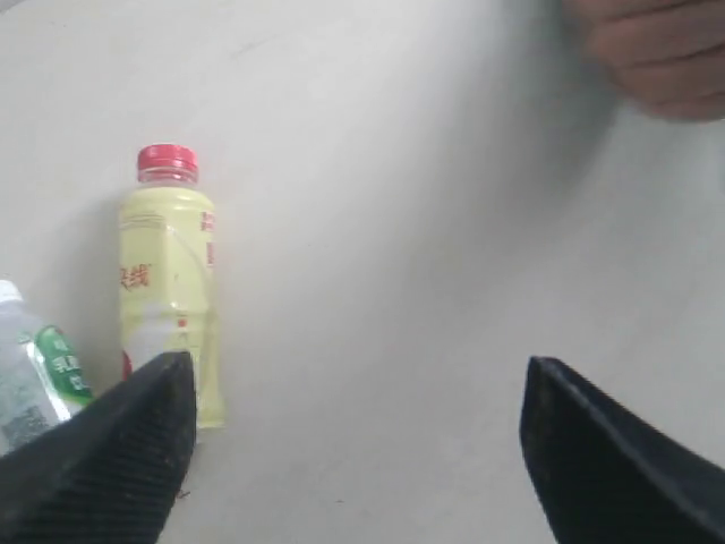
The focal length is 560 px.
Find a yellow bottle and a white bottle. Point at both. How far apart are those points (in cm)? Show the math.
Yellow bottle: pixel (167, 218), depth: about 35.9 cm
White bottle: pixel (43, 390), depth: about 32.8 cm
Offset across the image: about 11.9 cm
Depth offset = 35.9 - 32.8 = 3.1 cm
Total distance = sqrt(offset across the image^2 + depth offset^2) = sqrt(11.9^2 + 3.1^2) = 12.3 cm
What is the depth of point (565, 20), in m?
0.528
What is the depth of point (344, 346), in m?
0.415
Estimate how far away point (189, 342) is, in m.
0.347
